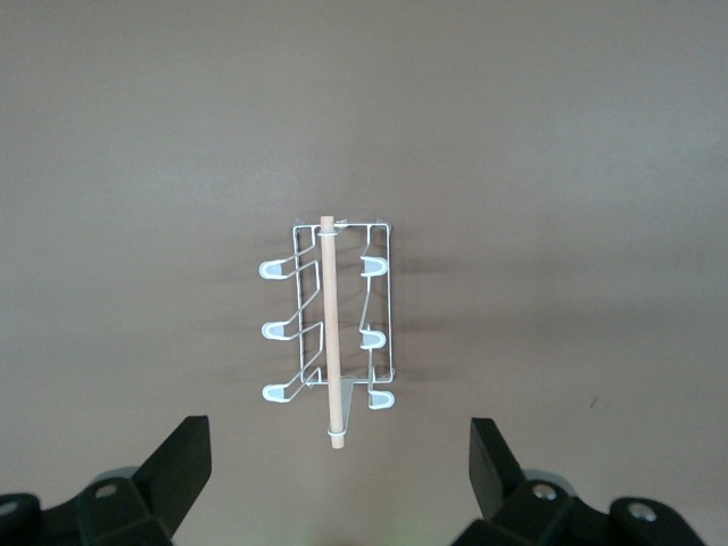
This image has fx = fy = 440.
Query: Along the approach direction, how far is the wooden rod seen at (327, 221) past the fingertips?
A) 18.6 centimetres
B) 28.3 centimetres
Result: B
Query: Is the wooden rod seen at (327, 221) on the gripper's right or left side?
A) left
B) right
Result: A
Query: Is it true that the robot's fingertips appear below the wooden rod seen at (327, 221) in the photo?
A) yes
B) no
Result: A
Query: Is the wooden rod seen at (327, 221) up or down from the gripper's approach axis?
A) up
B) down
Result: A
